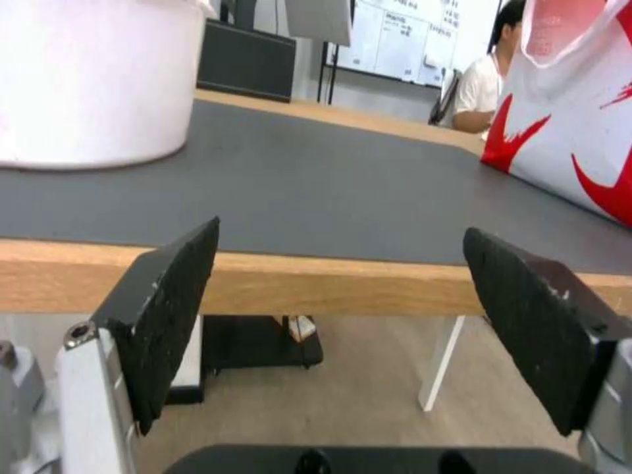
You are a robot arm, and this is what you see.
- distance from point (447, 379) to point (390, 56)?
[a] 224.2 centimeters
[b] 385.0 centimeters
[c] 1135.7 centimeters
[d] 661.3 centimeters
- a
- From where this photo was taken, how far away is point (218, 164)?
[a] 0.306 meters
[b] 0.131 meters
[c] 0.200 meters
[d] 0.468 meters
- a
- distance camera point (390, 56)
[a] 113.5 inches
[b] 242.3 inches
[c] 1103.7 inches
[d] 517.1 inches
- a
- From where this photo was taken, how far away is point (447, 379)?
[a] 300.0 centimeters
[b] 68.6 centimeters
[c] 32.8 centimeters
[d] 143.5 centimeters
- d
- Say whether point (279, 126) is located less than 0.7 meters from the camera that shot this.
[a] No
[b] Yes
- b
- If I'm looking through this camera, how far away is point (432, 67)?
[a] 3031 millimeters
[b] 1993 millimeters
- a
